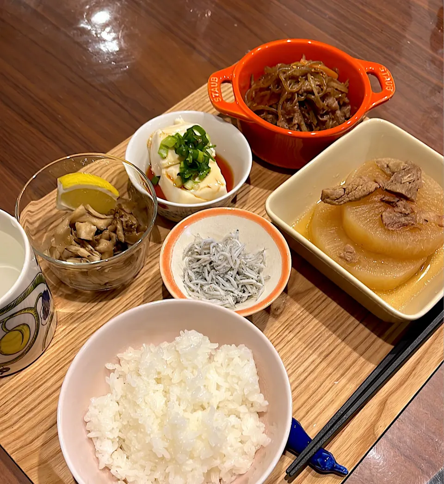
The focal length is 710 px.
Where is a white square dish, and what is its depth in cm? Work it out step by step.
Position in the image: (332, 174)
Opposite edges: (347, 134), (367, 308)
Size in pixels = sqrt((367 - 347)^2 + (308 - 134)^2) = 175 px
True size ≈ 12.2 cm
Depth = focal length * true size / size in pixels = 710 * 12.2 / 175 = 49.5 cm
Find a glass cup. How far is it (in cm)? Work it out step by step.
Position in the image: (51, 217)
Opposite edges: (40, 170), (139, 270)
Size in pixels = sqrt((139 - 40)^2 + (270 - 170)^2) = 141 px
True size ≈ 9.1 cm
Depth = focal length * true size / size in pixels = 710 * 9.1 / 141 = 45.8 cm
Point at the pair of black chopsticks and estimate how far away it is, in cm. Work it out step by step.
Position in the image: (373, 382)
Opposite edges: (288, 474), (442, 300)
Size in pixels = sqrt((442 - 288)^2 + (474 - 300)^2) = 232 px
True size ≈ 13.9 cm
Depth = focal length * true size / size in pixels = 710 * 13.9 / 232 = 42.5 cm
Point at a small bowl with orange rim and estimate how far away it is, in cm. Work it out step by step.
Position in the image: (226, 259)
Opposite edges: (160, 251), (291, 268)
Size in pixels = sqrt((291 - 160)^2 + (268 - 251)^2) = 132 px
True size ≈ 8.3 cm
Depth = focal length * true size / size in pixels = 710 * 8.3 / 132 = 44.6 cm
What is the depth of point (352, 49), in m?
0.627
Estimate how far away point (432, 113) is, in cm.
58.8
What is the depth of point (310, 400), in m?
0.427
